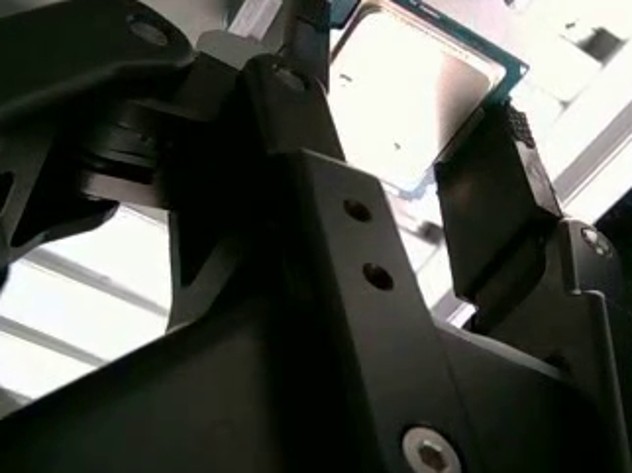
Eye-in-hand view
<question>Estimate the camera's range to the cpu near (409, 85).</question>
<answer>The depth is 6.2in.</answer>
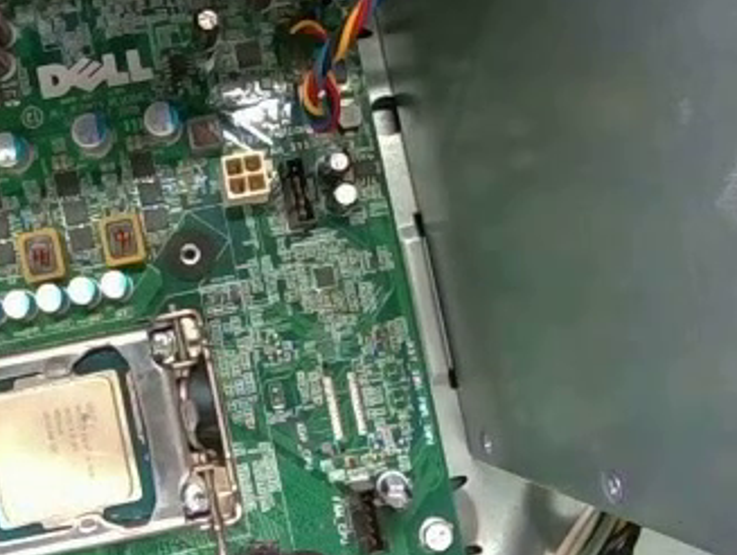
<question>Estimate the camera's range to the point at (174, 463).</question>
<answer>The depth is 8.0in.</answer>
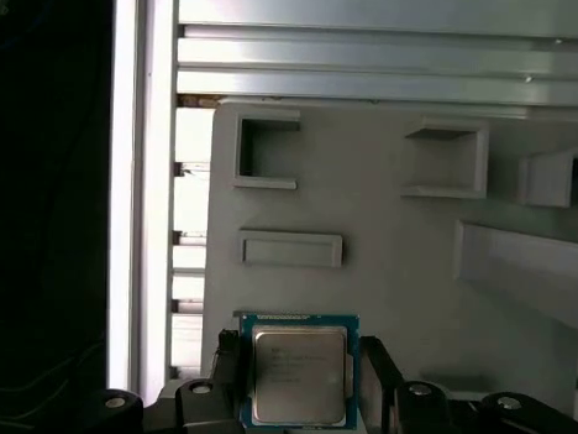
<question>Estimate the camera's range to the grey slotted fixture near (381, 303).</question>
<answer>The depth is 11.1in.</answer>
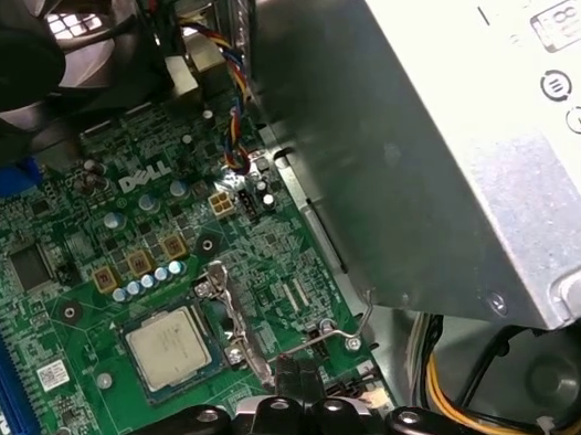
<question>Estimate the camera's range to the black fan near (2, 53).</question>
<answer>The depth is 4.8in.</answer>
